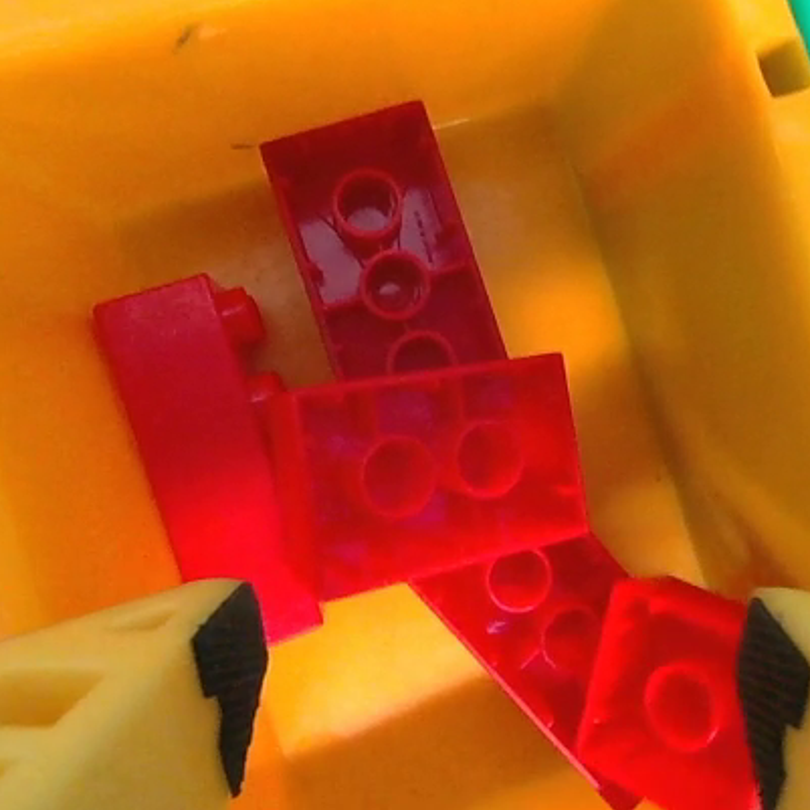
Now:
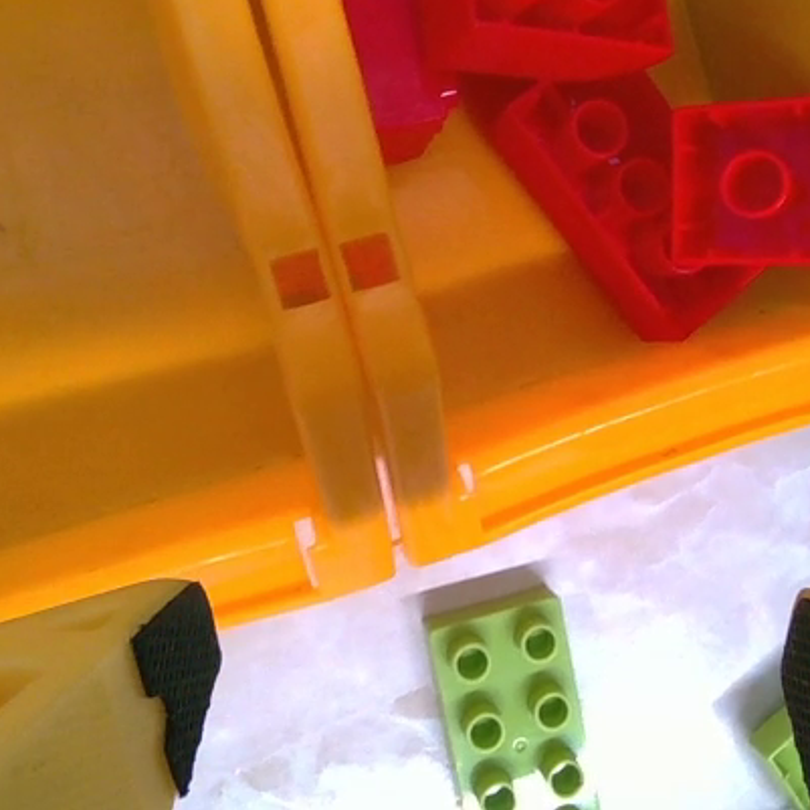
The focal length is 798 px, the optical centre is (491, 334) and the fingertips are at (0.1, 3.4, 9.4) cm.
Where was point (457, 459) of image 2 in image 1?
out of view
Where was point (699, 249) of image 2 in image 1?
[616, 764]
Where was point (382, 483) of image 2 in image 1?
out of view
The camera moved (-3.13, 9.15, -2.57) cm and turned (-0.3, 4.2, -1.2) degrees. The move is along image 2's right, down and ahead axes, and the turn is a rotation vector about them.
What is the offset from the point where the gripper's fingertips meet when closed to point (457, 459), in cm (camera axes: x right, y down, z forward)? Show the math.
Same point in image 1: out of view, so can't triangulate
Estimated depth ≈ 14.5 cm
Right of the camera = (x - centre x) * depth / focal length = (457 - 491) * 14.5 / 798 = -0.6 cm
Down from the camera = (y - centre y) * depth / focal length = (459 - 334) * 14.5 / 798 = 2.3 cm
From the fingertips = (right, down, depth) - fingertips = (-0.6, 2.3, 14.5) - (0.1, 3.4, 9.4) = (-0.7, -1.1, 5.1) cm
Between the fingers? no
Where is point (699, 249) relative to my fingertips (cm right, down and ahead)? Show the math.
Same point in image 1: (616, 764)
Lens distortion: small
Corrected for the turn = (616, 764) rotated by (0.3, -4.2, 1.2) degrees = (548, 757)
Parallax in y = 757 - 249 = 508 px
Pixels from centre = 757 - 334 = 423 px
Depth = (focal length * move down - pixels from centre * move ahead) / parallax = (798 * 9.15 - 423 * (-2.57)) / 508 = (7301.7 - (-1087.11)) / 508 = 8388.81 / 508 = 16.5 cm
Right of the camera = (x - centre x) * depth / focal length = (699 - 491) * 16.5 / 798 = 4.3 cm
Down from the camera = (y - centre y) * depth / focal length = (249 - 334) * 16.5 / 798 = -1.8 cm
From the fingertips = (right, down, depth) - fingertips = (4.3, -1.8, 16.5) - (0.1, 3.4, 9.4) = (4.2, -5.2, 7.1) cm
Between the fingers? no
